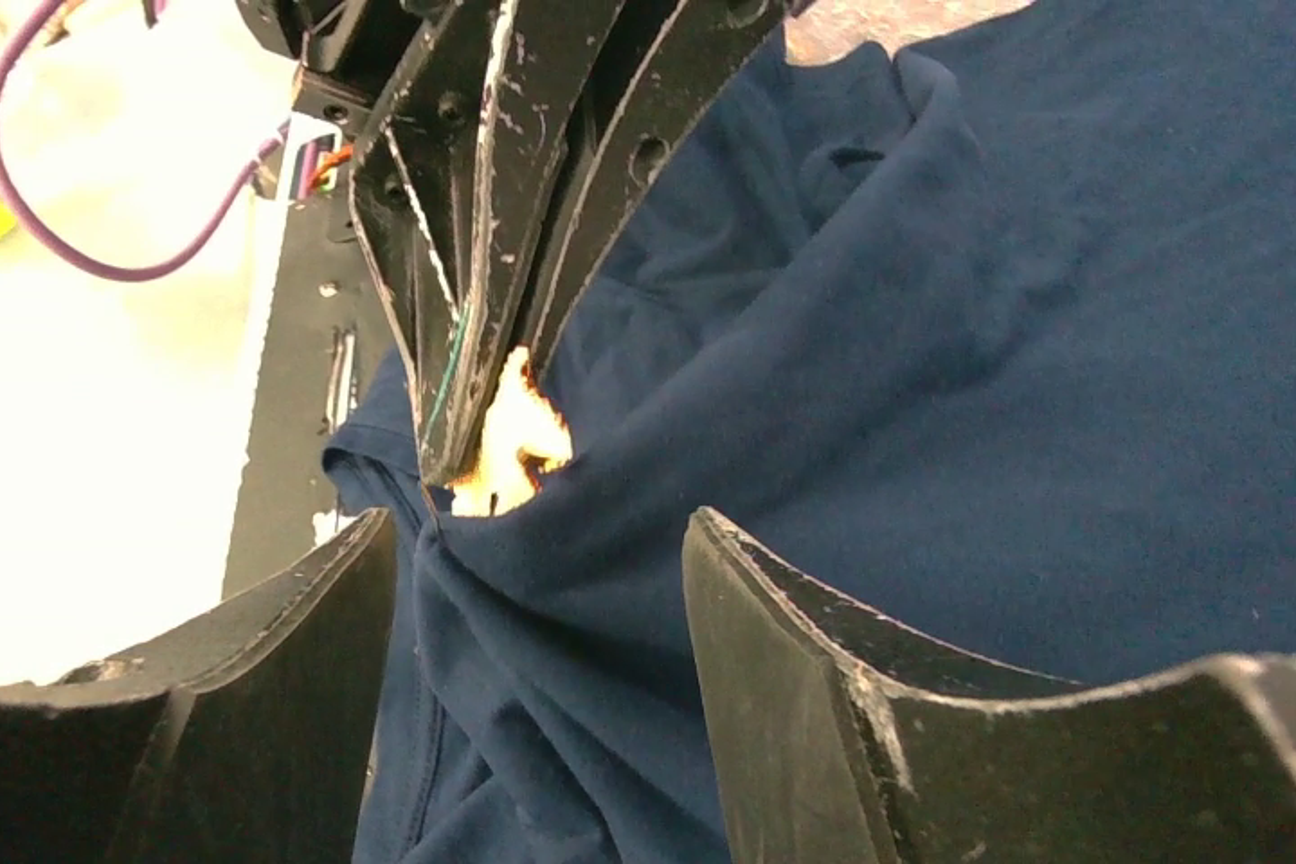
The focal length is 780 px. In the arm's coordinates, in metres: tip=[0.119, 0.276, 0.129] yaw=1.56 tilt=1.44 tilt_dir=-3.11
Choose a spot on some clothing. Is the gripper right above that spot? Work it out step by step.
Clothing: pixel (940, 341)
Spot straight below the gripper: (661, 672)
Offset right in the picture ≈ 0.103 m
Offset up in the picture ≈ 0.093 m
Picture right, in the arm's axes = (cos(yaw), sin(yaw)) = (cos(1.56), sin(1.56)) = (0.011, 1.000)
Picture up, in the arm's axes = (-sin(yaw), cos(yaw)) = (-1.000, 0.011)
Move = offset right × picture right + offset up × picture up = 0.103 × (0.011, 1.000) + 0.093 × (-1.000, 0.011) = (-0.092, 0.104) m
Target = tip + move = (0.119, 0.276) + (-0.092, 0.104) = (0.027, 0.380) m
Length of the move = √((-0.092)² + 0.104²) = 0.139 m
Lined up (within 0.02 m)? 0.139 ≥ 0.02, so no
